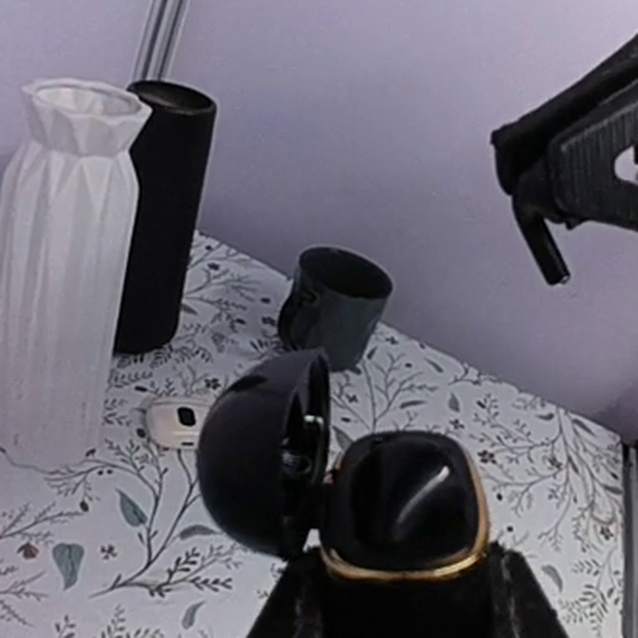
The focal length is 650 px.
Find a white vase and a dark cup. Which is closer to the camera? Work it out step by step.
White vase: at (58, 278), depth ≈ 31.1 cm
Dark cup: at (330, 307), depth ≈ 56.0 cm
Compare the depths: 31.1 < 56.0
Closer to the camera: white vase
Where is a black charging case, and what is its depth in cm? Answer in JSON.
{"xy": [409, 497], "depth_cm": 8.1}
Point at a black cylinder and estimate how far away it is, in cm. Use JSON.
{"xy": [161, 209], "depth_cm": 46.4}
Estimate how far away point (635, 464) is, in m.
0.650
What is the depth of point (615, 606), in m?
0.438
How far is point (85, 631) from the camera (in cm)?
28.2
